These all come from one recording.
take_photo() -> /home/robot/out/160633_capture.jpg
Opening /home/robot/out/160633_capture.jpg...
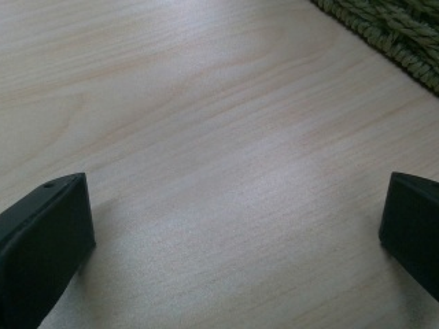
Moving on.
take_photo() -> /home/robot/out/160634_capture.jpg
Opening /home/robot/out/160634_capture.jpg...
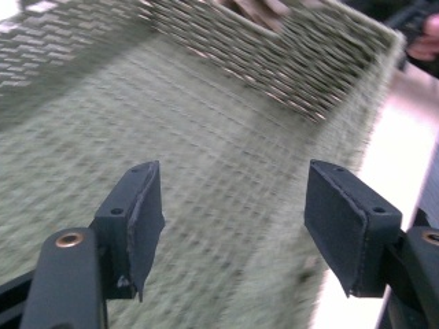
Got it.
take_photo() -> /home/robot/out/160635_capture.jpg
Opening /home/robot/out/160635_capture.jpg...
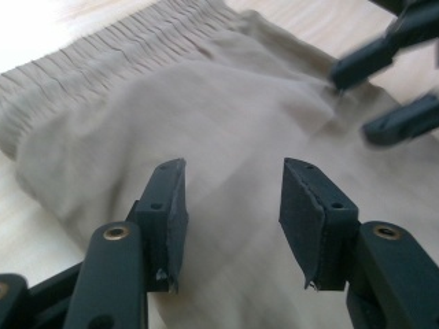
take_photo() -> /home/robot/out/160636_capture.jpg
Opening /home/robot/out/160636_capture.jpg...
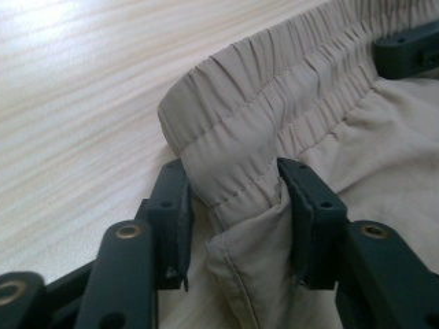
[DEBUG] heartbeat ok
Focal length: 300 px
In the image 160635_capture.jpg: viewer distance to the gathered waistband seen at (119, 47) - 22 centimetres
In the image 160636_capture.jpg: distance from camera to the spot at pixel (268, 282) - 9 centimetres
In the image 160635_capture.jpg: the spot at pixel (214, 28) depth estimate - 26 centimetres
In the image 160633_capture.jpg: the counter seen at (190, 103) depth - 17 centimetres
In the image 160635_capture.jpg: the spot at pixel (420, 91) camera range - 29 centimetres
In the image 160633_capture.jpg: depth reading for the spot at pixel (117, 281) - 12 centimetres
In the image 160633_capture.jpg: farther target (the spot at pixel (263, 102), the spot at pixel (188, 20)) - the spot at pixel (188, 20)
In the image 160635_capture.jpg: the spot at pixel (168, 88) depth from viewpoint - 20 centimetres
